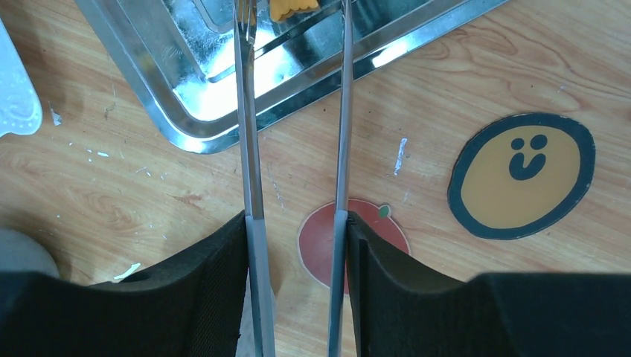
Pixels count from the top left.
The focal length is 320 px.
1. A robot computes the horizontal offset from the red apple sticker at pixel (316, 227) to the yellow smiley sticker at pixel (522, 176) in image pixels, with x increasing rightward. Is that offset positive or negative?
positive
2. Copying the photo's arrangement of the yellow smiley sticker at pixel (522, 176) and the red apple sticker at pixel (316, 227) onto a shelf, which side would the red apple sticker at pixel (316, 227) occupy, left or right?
left
